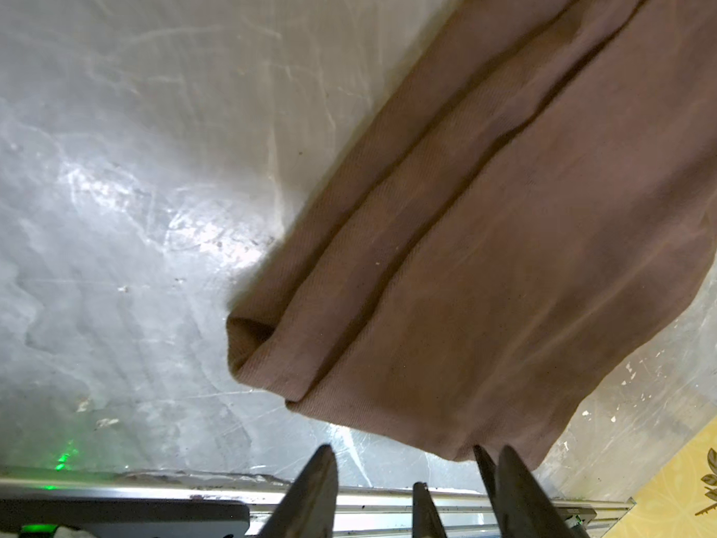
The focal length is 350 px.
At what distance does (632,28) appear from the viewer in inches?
4.96

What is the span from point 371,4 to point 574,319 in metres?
0.205

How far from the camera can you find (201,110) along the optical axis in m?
0.125

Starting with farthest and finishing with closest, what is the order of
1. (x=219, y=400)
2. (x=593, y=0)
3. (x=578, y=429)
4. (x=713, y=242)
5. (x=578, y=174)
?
1. (x=578, y=429)
2. (x=713, y=242)
3. (x=219, y=400)
4. (x=578, y=174)
5. (x=593, y=0)

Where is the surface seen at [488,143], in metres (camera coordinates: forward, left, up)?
(0.140, -0.055, 0.049)

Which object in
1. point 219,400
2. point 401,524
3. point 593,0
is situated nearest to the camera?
point 593,0

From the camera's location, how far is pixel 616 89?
0.138m

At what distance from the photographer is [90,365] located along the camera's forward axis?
0.522ft

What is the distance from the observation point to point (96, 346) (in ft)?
0.511

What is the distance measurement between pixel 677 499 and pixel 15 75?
0.958 meters

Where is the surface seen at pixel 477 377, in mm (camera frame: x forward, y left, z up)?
(220, -79, -67)

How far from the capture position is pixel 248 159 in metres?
0.135

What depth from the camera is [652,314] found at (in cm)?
25.0

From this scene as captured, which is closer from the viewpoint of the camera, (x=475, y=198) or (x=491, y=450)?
(x=475, y=198)

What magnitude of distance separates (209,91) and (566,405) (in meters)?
0.316

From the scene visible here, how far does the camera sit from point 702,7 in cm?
13.0

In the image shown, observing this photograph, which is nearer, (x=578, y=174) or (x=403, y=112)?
(x=403, y=112)

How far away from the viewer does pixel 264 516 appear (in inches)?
9.32

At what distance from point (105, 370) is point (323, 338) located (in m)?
0.088

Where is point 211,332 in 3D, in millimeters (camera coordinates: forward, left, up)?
(165, 63, -26)

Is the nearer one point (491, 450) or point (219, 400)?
point (219, 400)

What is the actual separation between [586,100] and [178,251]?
176 mm

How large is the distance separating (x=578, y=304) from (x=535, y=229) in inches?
2.98
